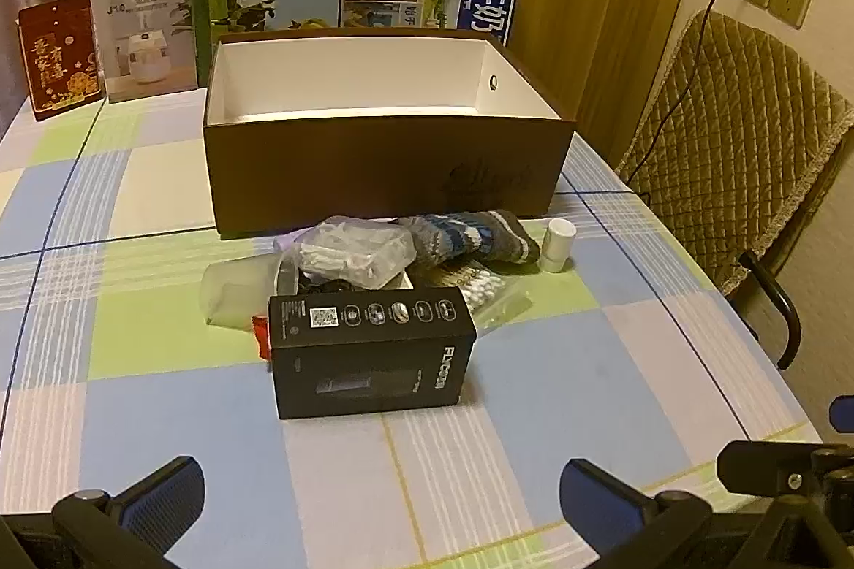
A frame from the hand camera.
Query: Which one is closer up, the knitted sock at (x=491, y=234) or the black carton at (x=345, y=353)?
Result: black carton
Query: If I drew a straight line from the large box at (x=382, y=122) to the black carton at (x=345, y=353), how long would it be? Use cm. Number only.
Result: 22.0
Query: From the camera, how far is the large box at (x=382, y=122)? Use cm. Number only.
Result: 43.7
